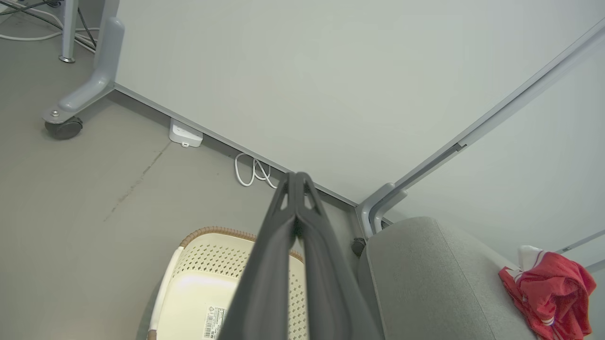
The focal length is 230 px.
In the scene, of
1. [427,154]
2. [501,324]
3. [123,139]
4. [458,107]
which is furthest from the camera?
[427,154]

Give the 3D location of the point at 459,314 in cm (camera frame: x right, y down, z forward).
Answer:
(31.1, 29.8, 43.3)

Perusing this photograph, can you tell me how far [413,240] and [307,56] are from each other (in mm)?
548

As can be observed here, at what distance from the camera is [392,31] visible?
1.772 ft

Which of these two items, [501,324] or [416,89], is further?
[416,89]

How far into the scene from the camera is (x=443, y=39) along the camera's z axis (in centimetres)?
55.1

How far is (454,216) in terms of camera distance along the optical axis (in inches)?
39.21

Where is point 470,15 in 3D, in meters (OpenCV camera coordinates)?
(0.396, -0.346, 0.516)

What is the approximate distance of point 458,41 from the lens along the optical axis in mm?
552

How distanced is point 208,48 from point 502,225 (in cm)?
138.0

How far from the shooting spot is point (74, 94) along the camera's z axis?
1.696 feet

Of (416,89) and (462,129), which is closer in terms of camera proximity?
(416,89)

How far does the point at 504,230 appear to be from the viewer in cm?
105.4

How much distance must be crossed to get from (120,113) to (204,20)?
1.238ft

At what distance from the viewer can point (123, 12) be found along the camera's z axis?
507mm

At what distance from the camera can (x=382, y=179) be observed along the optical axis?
2.799 ft

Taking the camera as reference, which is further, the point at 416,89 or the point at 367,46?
the point at 416,89

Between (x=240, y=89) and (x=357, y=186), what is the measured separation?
0.541 metres

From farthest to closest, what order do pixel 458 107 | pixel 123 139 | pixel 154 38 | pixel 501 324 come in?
pixel 458 107 > pixel 123 139 > pixel 154 38 > pixel 501 324

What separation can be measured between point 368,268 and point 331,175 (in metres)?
0.326

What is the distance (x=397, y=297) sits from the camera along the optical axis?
54.7cm

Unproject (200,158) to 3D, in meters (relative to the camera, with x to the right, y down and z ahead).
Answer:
(-0.315, -0.013, 0.719)

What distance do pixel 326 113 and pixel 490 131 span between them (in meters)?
0.538
